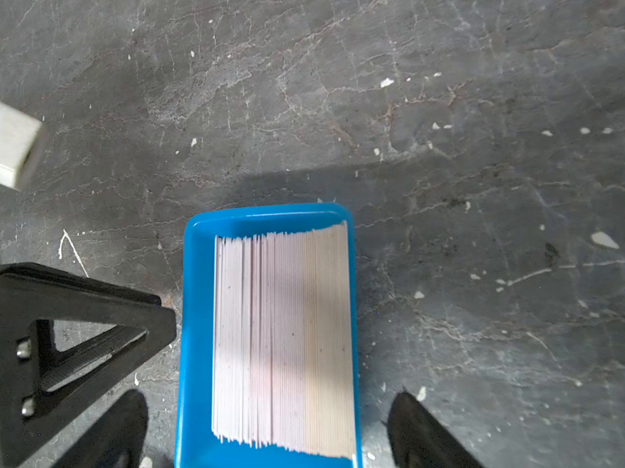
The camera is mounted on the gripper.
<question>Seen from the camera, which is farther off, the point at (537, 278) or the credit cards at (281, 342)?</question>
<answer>the point at (537, 278)</answer>
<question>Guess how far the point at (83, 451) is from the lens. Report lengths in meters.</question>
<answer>0.065 m</answer>
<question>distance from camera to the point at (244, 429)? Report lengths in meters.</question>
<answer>0.140 m</answer>
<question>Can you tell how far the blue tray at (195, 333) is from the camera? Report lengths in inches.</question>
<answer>6.5 in</answer>
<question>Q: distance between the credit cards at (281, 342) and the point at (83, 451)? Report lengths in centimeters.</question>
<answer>8.3 cm</answer>
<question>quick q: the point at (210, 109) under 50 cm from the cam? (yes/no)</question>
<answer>yes</answer>
